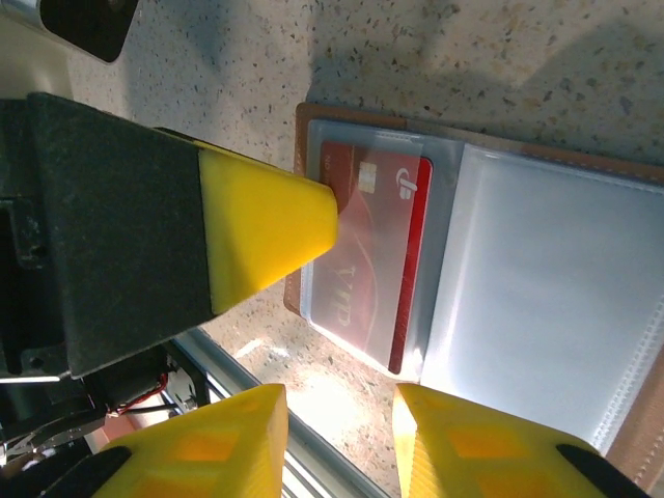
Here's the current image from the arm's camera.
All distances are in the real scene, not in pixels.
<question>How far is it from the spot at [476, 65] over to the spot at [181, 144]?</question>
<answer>9.0 centimetres.</answer>
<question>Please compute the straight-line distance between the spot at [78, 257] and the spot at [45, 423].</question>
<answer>34.1 centimetres.</answer>
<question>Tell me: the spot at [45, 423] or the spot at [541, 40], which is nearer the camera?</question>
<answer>The spot at [541, 40].</answer>
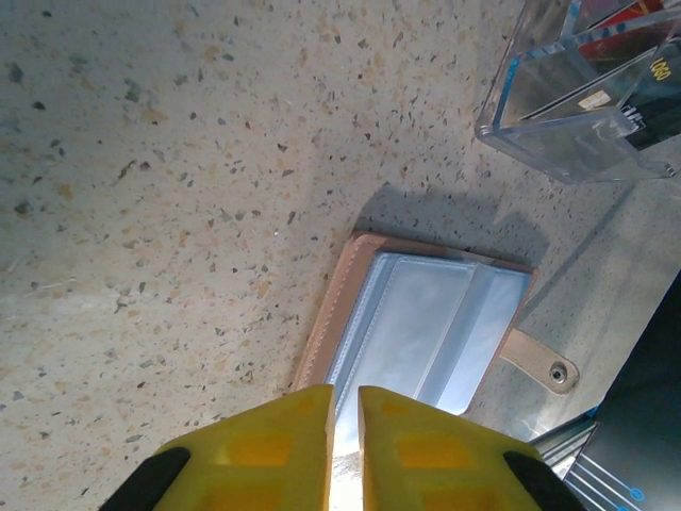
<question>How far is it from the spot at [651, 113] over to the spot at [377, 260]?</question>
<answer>13.2 centimetres.</answer>
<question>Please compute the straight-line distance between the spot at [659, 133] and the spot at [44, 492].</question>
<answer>26.8 centimetres.</answer>
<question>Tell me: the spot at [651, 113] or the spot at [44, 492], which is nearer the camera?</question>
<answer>The spot at [44, 492].</answer>
